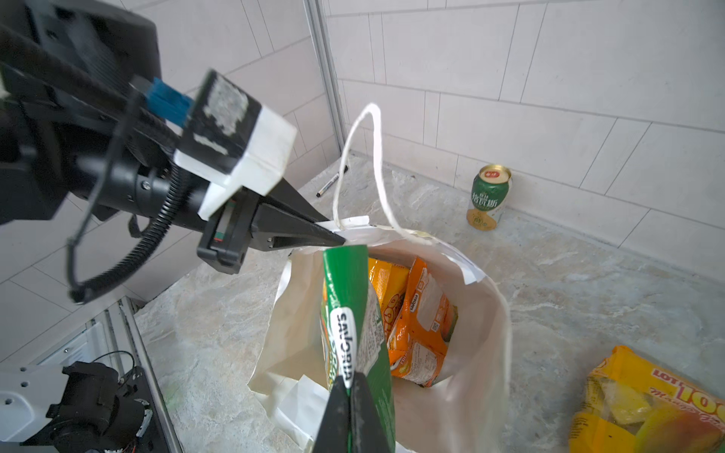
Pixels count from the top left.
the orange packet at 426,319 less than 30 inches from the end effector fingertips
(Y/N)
Y

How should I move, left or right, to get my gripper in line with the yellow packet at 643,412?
Right

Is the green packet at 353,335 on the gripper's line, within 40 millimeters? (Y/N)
Y

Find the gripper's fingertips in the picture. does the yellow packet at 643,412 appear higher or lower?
Lower

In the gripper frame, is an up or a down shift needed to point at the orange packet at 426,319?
Down

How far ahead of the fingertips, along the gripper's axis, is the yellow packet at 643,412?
10.2 centimeters

